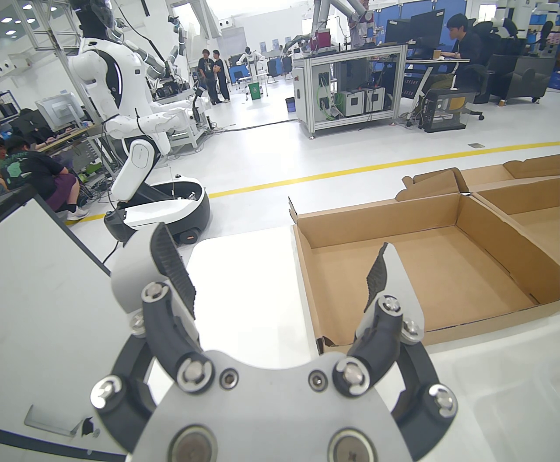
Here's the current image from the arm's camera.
Range to pixel (472,325)?
[1] 0.22 m
[2] 0.32 m
[3] 0.15 m
[4] 0.10 m
-> [1]
What is the distance between the camera and pixel (487,93)?
[1] 2.86 m
[2] 4.65 m
-> [1]
Depth estimate for pixel (440,93), please.
[1] 2.24 m
[2] 0.99 m
[3] 1.49 m
[4] 0.66 m
-> [1]
Under 1 m from the camera, pixel (67,210)?
[1] Yes
[2] No
-> [2]
Based on this photo, what's the distance between pixel (440,93) and pixel (104,258)?
[1] 2.67 m
[2] 3.84 m
-> [2]
